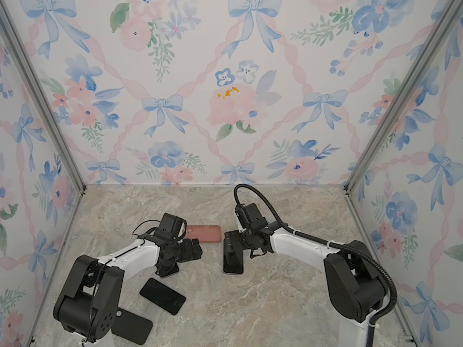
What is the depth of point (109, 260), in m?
0.534
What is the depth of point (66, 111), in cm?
99.3
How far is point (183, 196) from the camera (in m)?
1.205
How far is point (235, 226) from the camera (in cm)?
110.8
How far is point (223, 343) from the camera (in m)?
0.832
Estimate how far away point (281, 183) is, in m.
1.264
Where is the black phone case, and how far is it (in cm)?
(136, 329), 86.1 cm
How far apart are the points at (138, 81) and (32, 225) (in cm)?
58.7
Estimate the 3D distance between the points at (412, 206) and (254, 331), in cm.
65.1
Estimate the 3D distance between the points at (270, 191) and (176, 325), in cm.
68.6
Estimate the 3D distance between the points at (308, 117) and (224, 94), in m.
0.321
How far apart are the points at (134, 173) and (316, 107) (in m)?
0.757
